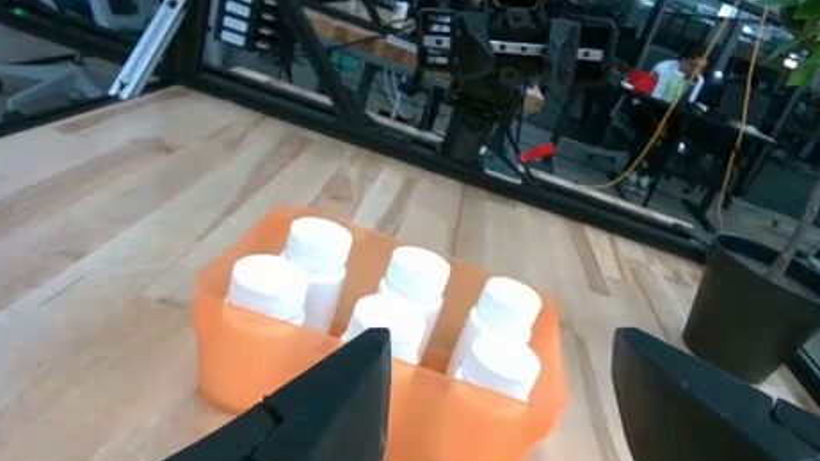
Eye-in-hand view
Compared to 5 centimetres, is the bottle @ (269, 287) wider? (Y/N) N.
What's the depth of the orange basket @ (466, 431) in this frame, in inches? 10.7 inches.
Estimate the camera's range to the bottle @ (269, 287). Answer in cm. 26.0 centimetres.
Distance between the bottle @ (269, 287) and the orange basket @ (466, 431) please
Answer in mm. 112 millimetres.
